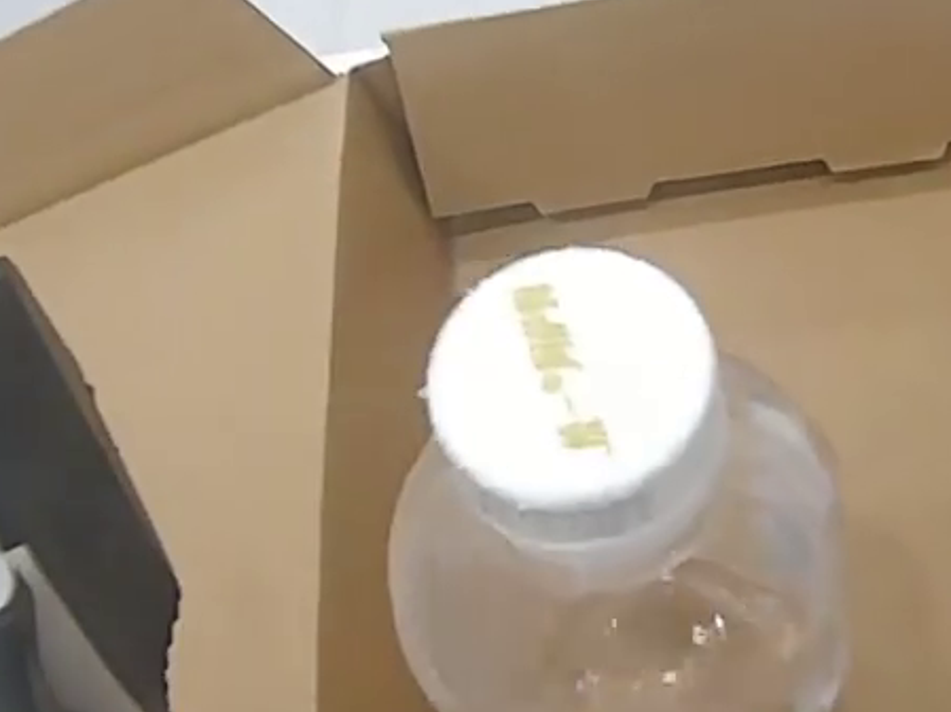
The depth at the white cap is 10.0 cm.
The width across the white cap works out to 2.9 cm.
